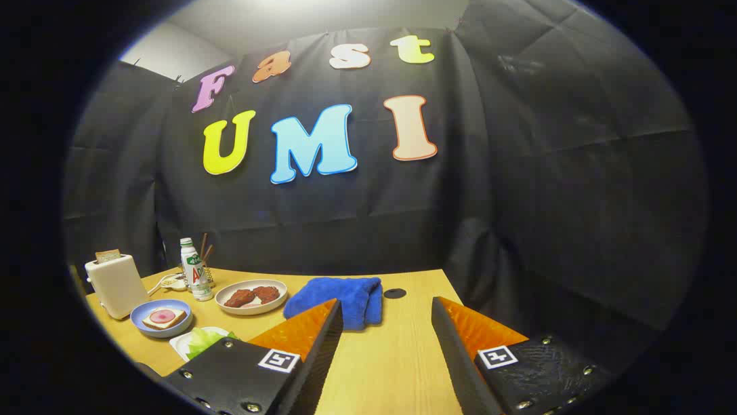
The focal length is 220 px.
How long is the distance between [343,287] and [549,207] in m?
0.589

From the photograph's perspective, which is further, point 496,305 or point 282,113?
point 282,113

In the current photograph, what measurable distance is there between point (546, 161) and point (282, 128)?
921 millimetres

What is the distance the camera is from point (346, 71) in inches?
29.71

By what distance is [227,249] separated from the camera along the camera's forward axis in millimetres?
760

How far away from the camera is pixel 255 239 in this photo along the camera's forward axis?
0.760 m

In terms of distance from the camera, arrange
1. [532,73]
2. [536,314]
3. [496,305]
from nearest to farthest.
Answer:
[532,73], [536,314], [496,305]

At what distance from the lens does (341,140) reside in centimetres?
74.5

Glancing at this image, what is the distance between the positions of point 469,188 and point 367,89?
59.0 centimetres

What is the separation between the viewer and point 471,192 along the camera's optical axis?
28.30 inches

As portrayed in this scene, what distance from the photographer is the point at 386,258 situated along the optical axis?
743mm

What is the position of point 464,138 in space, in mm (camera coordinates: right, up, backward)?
(346, 291, -707)

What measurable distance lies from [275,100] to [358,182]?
0.569 m

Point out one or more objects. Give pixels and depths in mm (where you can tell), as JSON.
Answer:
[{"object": "white toaster", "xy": [115, 285]}, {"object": "wooden table", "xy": [385, 368], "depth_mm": 230}, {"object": "blue plate", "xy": [141, 317]}, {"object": "white tray", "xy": [179, 344]}]

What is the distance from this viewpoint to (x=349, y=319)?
1.099 feet

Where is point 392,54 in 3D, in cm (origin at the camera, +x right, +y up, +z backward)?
(9.1, 79.8, -74.6)

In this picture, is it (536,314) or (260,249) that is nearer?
(536,314)

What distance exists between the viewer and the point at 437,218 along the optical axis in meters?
0.737
